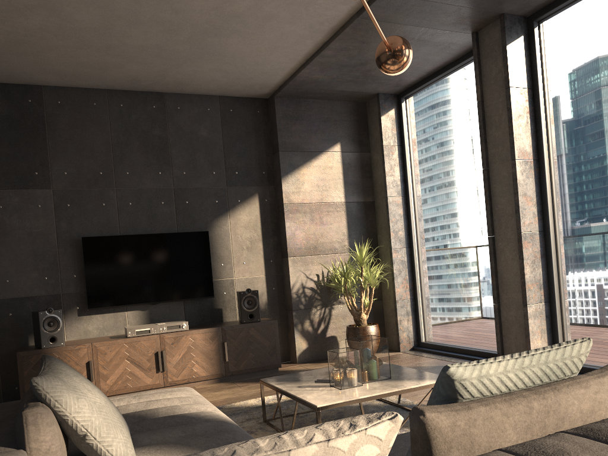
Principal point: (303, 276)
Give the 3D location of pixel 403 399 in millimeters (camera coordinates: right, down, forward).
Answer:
(742, 923, 3911)

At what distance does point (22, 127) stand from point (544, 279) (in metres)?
4.97

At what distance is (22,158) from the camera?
502 cm

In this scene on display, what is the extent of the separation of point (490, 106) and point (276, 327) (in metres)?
2.91

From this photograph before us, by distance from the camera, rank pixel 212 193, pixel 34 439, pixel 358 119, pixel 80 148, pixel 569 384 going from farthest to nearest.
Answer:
pixel 358 119 → pixel 212 193 → pixel 80 148 → pixel 34 439 → pixel 569 384

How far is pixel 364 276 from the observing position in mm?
5666

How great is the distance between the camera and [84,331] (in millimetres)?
5204

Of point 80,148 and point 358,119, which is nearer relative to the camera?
point 80,148

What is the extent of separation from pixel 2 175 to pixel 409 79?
13.9ft

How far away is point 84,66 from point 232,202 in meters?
1.95

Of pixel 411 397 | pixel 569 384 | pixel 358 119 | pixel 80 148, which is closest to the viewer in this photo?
pixel 569 384

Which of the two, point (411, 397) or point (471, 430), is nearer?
point (471, 430)

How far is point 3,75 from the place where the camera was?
15.7 feet

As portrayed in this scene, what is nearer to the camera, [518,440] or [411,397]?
[518,440]

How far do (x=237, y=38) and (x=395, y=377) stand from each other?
10.2 feet

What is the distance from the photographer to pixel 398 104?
614 centimetres

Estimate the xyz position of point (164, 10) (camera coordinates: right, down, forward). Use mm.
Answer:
(-1036, -1972, 3901)

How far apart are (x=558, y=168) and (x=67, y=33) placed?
13.4ft

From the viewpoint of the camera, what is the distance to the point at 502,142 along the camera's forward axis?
446 cm

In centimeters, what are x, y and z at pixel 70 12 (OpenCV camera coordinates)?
(-169, -192, 381)

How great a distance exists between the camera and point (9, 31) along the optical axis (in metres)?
4.01

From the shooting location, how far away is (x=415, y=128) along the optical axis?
5.96 meters

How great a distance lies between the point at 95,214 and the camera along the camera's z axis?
5270 millimetres
